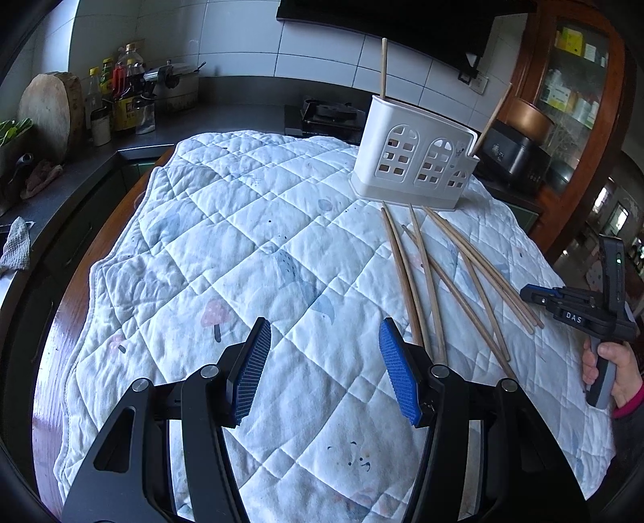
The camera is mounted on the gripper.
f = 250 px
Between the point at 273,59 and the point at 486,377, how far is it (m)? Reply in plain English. The direct distance between the point at 486,377 and the point at 273,59 works out to 1.111 metres.
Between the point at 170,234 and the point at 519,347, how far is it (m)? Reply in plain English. The direct distance between the point at 519,347 and the point at 170,234 works out to 0.404 metres.
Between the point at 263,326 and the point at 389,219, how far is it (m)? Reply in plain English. The direct distance between the point at 389,219 and the point at 263,326 works out to 0.248 metres.
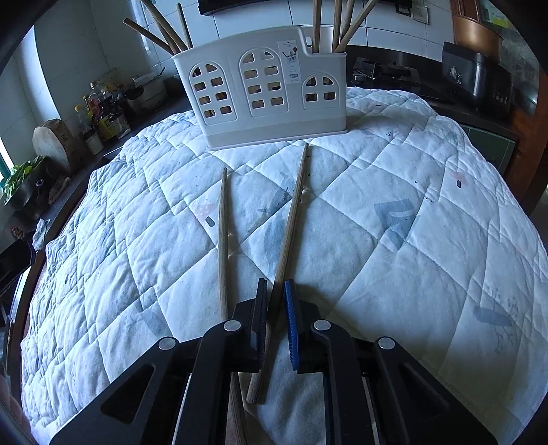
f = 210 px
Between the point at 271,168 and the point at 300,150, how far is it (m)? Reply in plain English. The direct distance between the point at 300,150 and the point at 271,168 works out to 0.044 metres.
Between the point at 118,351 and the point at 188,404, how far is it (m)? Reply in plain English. The direct distance between the point at 188,404 and the point at 118,351 works out to 0.126 metres.
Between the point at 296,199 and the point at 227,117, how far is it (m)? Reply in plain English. The direct distance between the point at 227,117 and the point at 296,199 works out to 0.144 metres.
